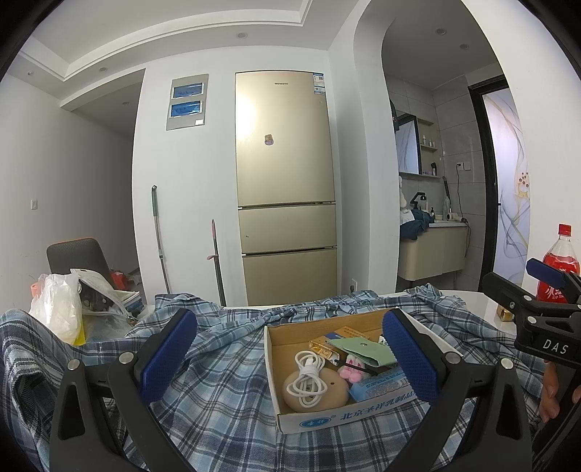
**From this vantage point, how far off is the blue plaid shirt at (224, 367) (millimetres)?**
286 millimetres

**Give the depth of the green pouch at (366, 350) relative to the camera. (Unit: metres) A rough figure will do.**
0.24 metres

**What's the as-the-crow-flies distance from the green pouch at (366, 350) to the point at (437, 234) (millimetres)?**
1535 millimetres

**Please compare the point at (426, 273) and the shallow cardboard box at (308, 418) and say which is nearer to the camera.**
The shallow cardboard box at (308, 418)

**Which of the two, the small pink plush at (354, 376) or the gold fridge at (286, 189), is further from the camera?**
The gold fridge

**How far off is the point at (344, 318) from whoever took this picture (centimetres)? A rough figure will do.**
36 centimetres

